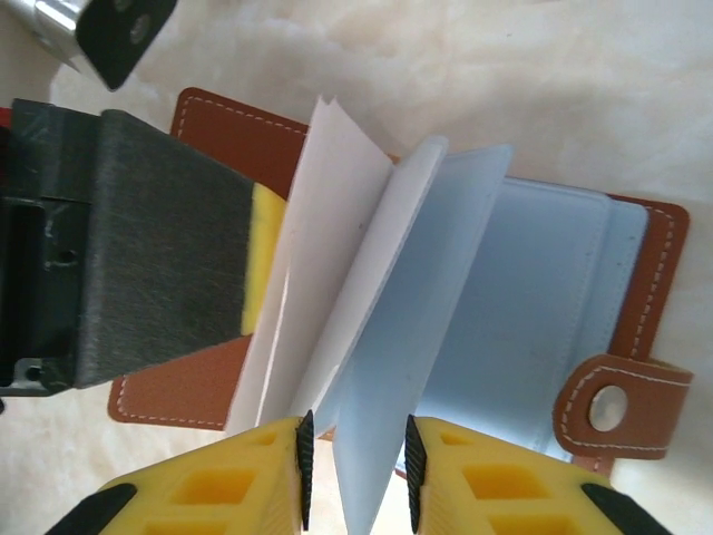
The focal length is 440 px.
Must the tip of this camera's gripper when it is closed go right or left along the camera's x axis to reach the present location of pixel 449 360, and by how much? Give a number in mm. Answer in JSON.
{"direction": "right", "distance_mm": 27}

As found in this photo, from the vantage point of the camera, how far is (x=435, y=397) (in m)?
0.13

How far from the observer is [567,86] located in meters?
0.13

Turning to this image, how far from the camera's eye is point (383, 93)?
16.3 cm

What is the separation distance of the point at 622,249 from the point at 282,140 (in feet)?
0.37

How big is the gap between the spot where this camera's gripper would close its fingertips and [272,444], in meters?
0.02

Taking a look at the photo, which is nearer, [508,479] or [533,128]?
[508,479]

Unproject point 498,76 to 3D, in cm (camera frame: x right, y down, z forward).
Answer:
(4.6, -6.4, 14.2)

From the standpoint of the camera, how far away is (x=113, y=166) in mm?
92

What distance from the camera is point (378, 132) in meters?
0.16

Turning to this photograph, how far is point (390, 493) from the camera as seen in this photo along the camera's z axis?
152 mm

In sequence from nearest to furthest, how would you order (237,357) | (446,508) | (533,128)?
(446,508), (533,128), (237,357)

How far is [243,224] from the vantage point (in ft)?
0.33

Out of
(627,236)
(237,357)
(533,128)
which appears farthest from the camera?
(237,357)

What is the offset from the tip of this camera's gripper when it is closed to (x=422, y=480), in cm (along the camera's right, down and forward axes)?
(1.1, 0.3, -1.4)

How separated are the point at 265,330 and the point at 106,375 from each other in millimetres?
35

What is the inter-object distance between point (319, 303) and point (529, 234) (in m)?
0.06

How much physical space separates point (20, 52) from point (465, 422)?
0.17m

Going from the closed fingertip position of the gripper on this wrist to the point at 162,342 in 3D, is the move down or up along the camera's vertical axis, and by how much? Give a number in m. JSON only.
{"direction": "up", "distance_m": 0.020}

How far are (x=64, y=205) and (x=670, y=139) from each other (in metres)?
0.15

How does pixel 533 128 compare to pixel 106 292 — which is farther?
pixel 533 128

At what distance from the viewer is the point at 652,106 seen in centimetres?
12.1

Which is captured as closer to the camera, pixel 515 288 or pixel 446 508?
pixel 446 508

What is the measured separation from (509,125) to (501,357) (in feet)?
0.24

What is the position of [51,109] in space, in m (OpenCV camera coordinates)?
(-0.068, -0.036, 0.096)

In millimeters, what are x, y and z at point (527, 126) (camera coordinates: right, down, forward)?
(54, -46, 137)

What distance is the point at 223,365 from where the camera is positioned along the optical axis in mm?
157
